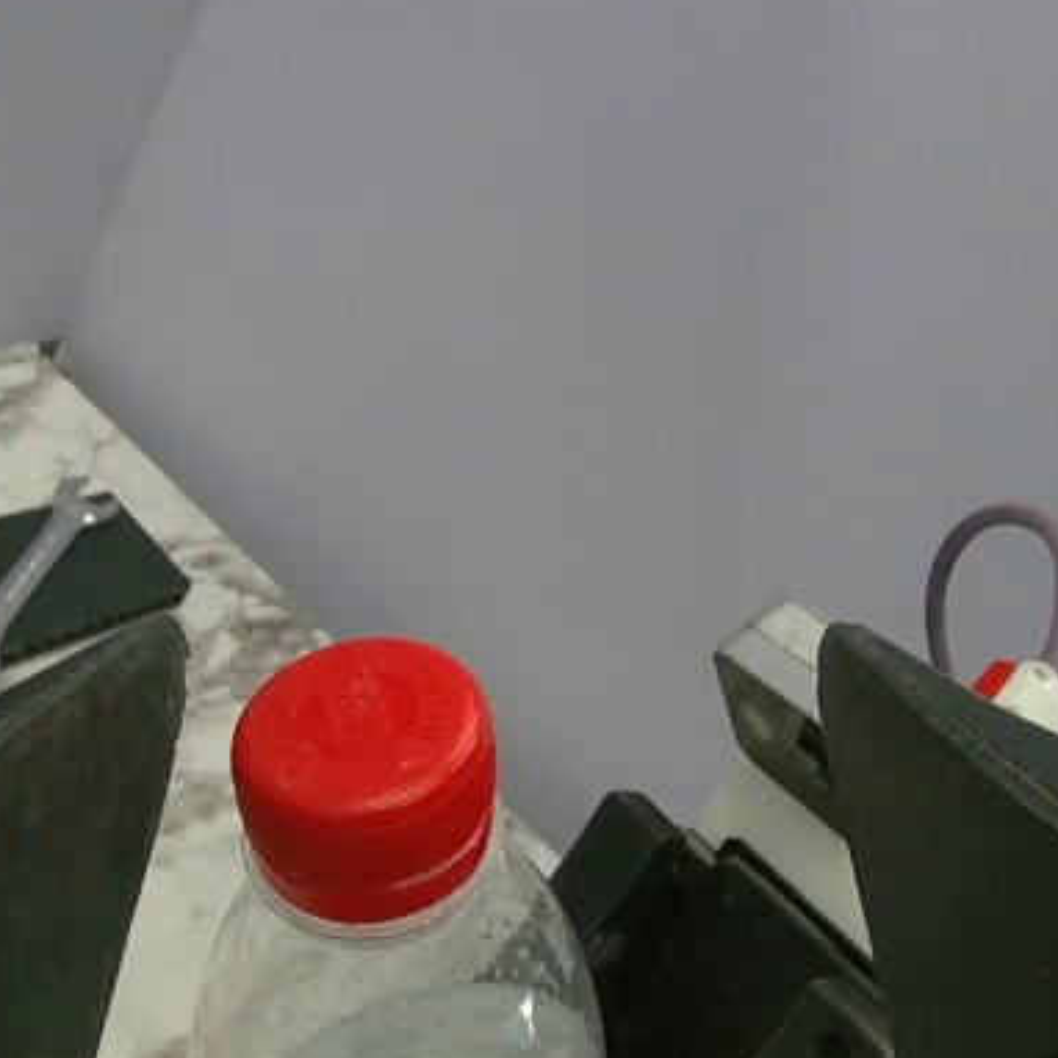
For a two-finger grasp, how wide is the red cap near (364, 746), in millimeters? Number only. 31
